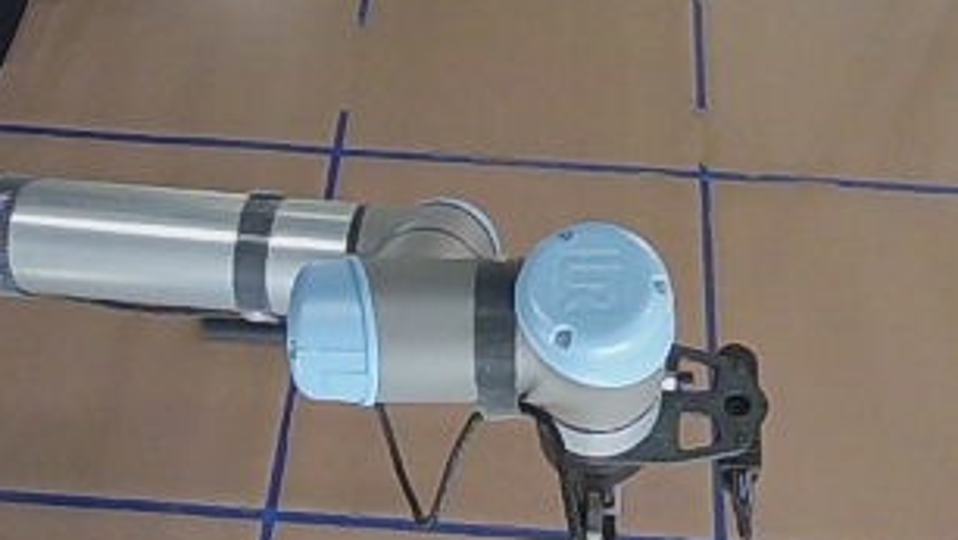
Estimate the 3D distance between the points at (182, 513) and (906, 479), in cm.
65.2
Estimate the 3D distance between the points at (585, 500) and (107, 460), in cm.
52.8
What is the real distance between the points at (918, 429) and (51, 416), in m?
0.810
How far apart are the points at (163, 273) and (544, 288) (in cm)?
27.9
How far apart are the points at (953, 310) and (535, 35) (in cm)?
54.6
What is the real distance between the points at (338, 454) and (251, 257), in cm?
40.9
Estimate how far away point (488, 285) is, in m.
0.574
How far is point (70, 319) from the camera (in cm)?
113.7
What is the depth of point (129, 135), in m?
1.268
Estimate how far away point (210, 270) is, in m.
0.706
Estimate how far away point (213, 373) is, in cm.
109.9
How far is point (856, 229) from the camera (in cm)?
119.8
